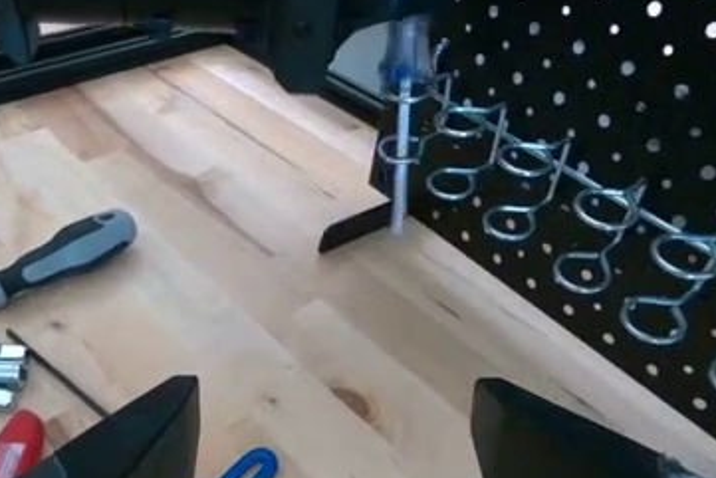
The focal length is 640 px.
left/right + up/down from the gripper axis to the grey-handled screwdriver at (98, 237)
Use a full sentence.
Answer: To center the grey-handled screwdriver at (98, 237) on the tool axis, the gripper moves 12.2 cm to the left and 5.3 cm down.
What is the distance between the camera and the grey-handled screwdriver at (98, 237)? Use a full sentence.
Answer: The grey-handled screwdriver at (98, 237) has a depth from the camera of 39.3 cm.
